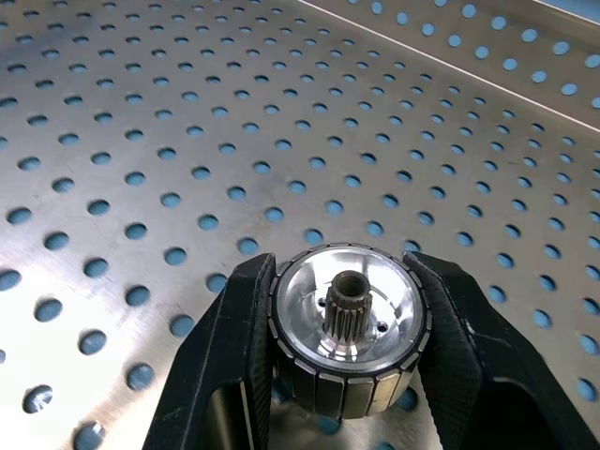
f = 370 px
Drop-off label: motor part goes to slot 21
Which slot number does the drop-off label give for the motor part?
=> The label says slot 21.
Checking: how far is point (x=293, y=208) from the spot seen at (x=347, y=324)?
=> ~69 millimeters
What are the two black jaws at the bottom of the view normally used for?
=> Gripping and holding parts
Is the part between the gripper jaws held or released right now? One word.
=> Held
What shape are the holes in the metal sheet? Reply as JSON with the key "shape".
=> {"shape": "round"}
